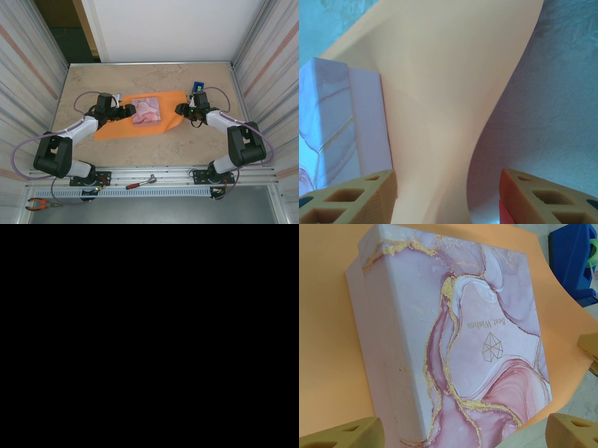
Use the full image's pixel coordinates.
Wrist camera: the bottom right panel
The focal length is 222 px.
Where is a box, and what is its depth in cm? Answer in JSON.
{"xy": [469, 339], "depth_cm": 15.0}
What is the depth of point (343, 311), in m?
0.162
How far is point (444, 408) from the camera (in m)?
0.128
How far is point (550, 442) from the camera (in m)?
0.091
